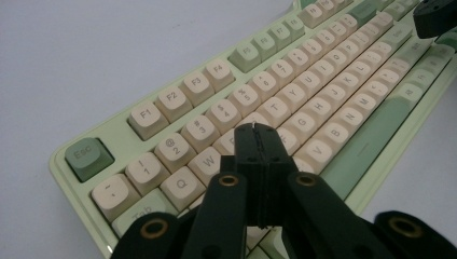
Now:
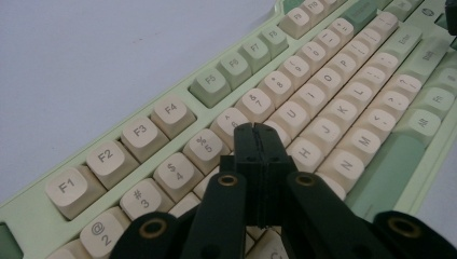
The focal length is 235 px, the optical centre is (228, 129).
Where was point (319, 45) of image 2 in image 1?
[330, 33]
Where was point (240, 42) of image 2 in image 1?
[268, 26]
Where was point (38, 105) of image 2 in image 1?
[98, 70]
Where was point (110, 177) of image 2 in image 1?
[175, 112]
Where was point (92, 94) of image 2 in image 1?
[141, 64]
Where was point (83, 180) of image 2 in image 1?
[157, 111]
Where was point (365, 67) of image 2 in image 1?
[366, 52]
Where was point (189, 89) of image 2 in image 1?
[228, 58]
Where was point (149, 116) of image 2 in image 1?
[202, 72]
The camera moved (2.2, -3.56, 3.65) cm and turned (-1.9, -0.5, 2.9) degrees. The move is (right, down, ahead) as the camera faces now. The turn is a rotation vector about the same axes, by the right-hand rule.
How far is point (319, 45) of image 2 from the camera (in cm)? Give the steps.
Match in image 1: (330, 33)
Lens distortion: small
With the camera's turn undone = (330, 33) rotated by (1.9, 0.5, -2.9) degrees = (329, 18)
Parallax in y = 18 - 45 = -27 px
Pixels from centre = 18 - 129 = -111 px
Depth = (focal length * move down - pixels from centre * move ahead) / parallax = (235 * (-3.56) - (-111) * 3.65) / (-27) = (-836.6 - (-405.15)) / (-27) = -431.45 / (-27) = 16.0 cm
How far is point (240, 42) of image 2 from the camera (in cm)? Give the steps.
Match in image 1: (268, 26)
Lens distortion: small
With the camera's turn undone = (268, 26) rotated by (1.9, 0.5, -2.9) degrees = (265, 14)
Parallax in y = 14 - 42 = -28 px
Pixels from centre = 14 - 129 = -115 px
Depth = (focal length * move down - pixels from centre * move ahead) / parallax = (235 * (-3.56) - (-115) * 3.65) / (-28) = (-836.6 - (-419.75)) / (-28) = -416.85 / (-28) = 14.9 cm
